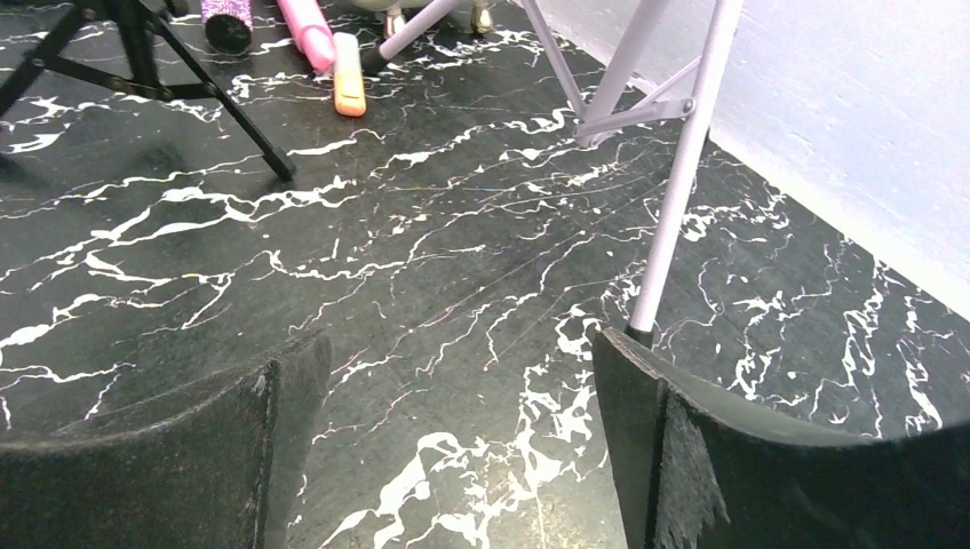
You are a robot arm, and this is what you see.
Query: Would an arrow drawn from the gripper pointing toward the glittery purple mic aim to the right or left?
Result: left
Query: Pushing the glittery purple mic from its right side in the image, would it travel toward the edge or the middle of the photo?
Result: the edge
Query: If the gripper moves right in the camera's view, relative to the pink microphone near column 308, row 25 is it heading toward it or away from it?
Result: away from it
